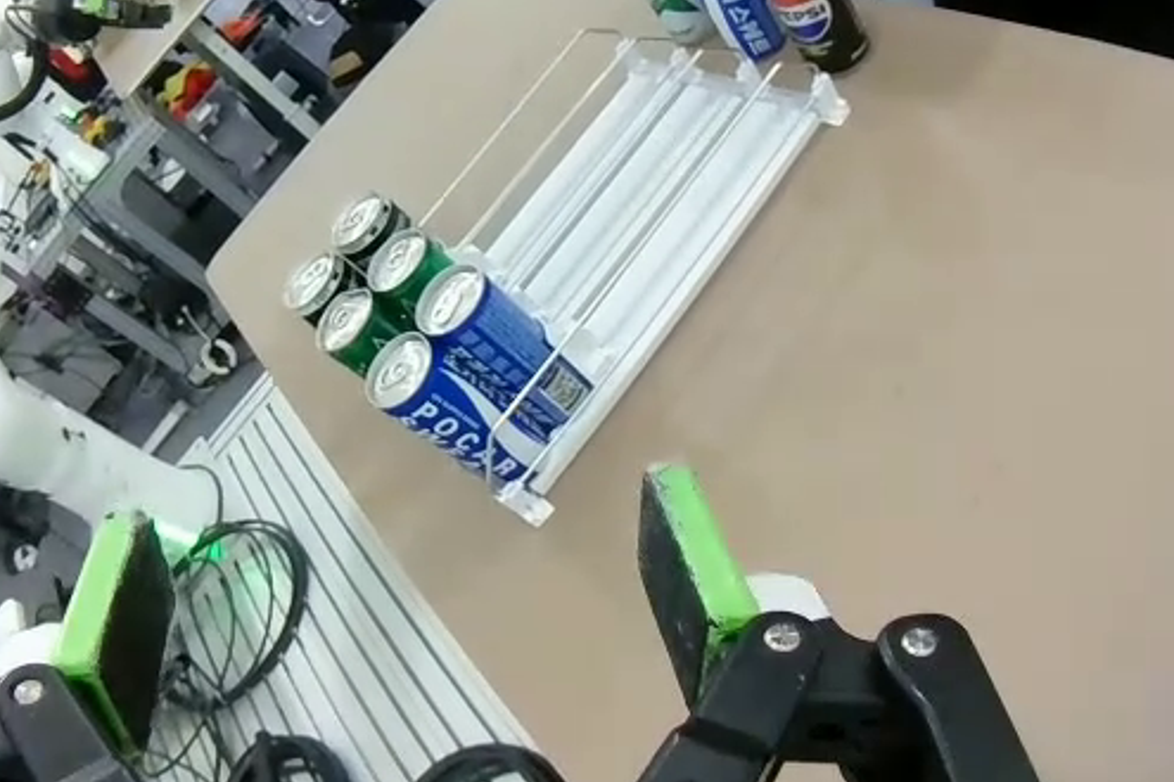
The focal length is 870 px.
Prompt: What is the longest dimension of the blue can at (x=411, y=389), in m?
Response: 0.126 m.

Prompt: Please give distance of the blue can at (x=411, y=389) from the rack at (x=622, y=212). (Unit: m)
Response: It comes to 0.261 m.

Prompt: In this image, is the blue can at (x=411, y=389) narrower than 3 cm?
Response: no

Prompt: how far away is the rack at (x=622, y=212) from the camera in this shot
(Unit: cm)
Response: It's about 67.8 cm away.

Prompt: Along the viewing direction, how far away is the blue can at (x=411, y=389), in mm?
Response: Roughly 506 mm from the viewpoint.

